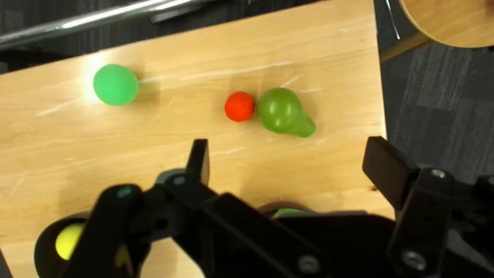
Query: How far should the jaws open to grab the pear? Round it.
Result: Maybe 6 cm.
Query: So how far away from us is the pear in this picture? Round it.
Result: It's roughly 39 cm from the lens.
